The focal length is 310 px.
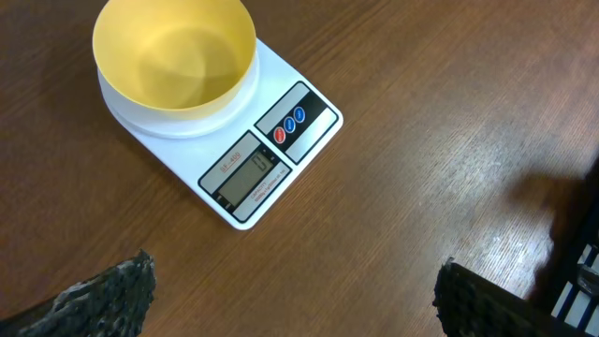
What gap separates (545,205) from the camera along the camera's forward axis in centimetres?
32.9

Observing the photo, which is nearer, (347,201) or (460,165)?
(347,201)

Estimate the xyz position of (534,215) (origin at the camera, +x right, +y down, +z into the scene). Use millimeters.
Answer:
(254, 50, 324)

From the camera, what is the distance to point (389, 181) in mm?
313

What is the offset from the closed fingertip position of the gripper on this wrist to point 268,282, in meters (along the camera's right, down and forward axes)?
(-0.027, 0.068, 0.178)

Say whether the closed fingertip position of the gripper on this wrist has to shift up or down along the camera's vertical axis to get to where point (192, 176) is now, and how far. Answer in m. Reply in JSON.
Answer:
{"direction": "up", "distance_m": 0.027}

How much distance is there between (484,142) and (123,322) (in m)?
0.369

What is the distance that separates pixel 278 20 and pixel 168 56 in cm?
13.8

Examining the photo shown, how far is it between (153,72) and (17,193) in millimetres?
162

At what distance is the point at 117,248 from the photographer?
265 mm

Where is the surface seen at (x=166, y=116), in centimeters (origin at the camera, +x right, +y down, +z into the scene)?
(-10.4, -4.1, 23.7)

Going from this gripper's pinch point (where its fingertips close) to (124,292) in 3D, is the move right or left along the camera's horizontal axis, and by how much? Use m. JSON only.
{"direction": "left", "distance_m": 0.045}

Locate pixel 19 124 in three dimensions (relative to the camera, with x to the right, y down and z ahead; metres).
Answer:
(-0.263, -0.041, 0.282)

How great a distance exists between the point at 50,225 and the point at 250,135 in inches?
7.56

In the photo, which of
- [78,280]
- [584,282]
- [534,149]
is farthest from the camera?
[534,149]

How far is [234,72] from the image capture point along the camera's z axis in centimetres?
27.6

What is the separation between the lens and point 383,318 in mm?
278

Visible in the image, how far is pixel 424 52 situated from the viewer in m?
0.359

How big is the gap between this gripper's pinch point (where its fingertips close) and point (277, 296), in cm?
19.5

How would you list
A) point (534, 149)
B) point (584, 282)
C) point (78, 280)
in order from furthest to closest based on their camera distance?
1. point (534, 149)
2. point (584, 282)
3. point (78, 280)

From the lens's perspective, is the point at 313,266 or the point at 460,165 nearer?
the point at 313,266

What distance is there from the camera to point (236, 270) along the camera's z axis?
0.895 feet

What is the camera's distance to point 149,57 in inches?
10.63

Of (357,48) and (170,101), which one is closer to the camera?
(170,101)

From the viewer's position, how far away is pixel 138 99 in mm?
256

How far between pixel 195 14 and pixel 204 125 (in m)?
0.102

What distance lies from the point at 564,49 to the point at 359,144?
316 mm
